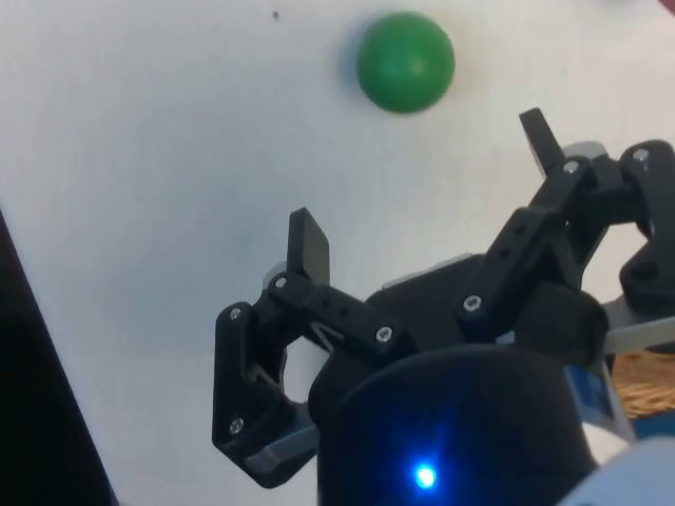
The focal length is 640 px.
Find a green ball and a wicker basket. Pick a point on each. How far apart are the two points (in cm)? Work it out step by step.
Green ball: pixel (406, 55), depth ≈ 27.3 cm
Wicker basket: pixel (643, 374), depth ≈ 36.5 cm
Difference in the image plane ≈ 20.8 cm
Depth difference = 36.5 - 27.3 = 9.2 cm
Distance = √(difference in the image plane² + depth difference²) = √(20.8² + 9.2²) = 22.7 cm
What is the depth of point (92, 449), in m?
0.53
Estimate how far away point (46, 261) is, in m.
0.41
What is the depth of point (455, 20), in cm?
30.1
